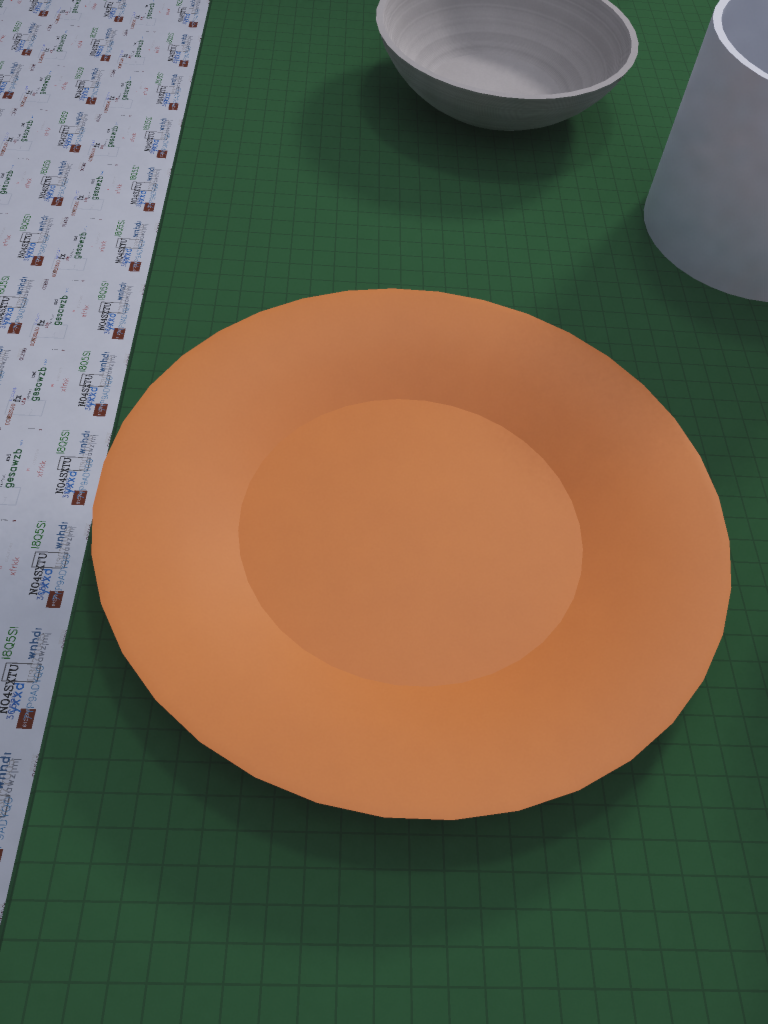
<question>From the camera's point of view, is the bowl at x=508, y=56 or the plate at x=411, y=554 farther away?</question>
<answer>bowl</answer>
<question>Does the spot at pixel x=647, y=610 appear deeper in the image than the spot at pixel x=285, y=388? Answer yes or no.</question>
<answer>No</answer>
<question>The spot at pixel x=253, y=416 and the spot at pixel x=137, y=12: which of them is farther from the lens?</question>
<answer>spot at pixel x=137, y=12</answer>
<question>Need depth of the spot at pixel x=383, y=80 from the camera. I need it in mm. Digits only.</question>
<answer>435</answer>
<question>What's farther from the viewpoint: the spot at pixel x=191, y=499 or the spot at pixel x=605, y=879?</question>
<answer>spot at pixel x=191, y=499</answer>
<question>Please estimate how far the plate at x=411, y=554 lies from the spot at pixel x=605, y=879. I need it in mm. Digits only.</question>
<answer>103</answer>
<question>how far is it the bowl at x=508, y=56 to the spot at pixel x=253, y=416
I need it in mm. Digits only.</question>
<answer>266</answer>
